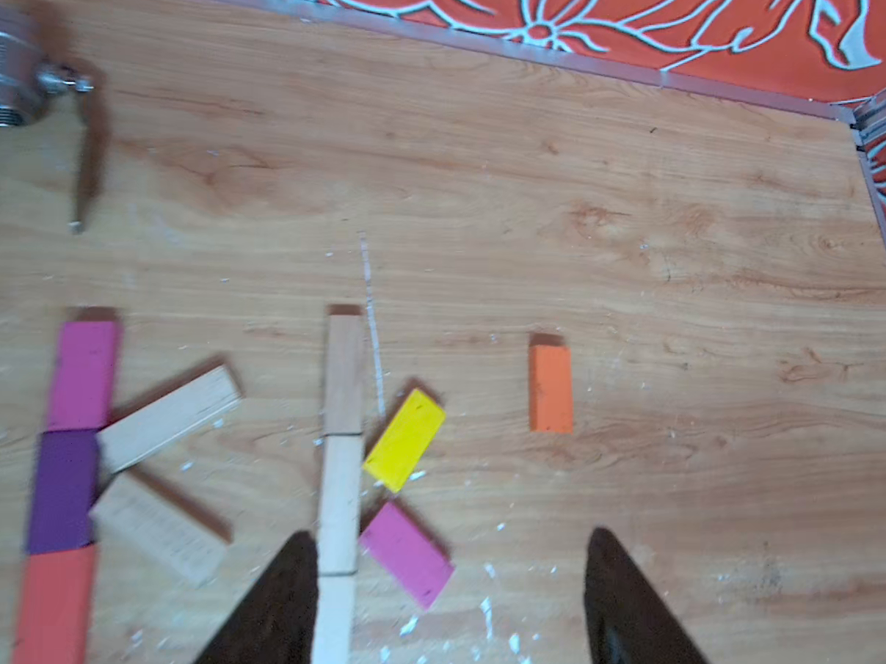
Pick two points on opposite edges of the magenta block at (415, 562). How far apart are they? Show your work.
True size ≈ 6.0 cm
Endpoints: (372, 520), (442, 588)
Size in the image = √((442 − 372)² + (588 − 520)²) = 98 px
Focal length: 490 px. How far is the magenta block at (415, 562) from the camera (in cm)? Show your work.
Distance from the camera = focal length × true size ÷ size in the image = 490 × 6.0 ÷ 98 = 30.0 cm
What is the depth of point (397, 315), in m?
0.37
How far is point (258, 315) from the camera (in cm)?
34.7
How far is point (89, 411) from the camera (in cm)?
29.1
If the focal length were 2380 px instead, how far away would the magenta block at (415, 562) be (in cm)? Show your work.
Distance from the camera = focal length × true size ÷ size in the image = 2380 × 6.0 ÷ 98 = 145.7 cm
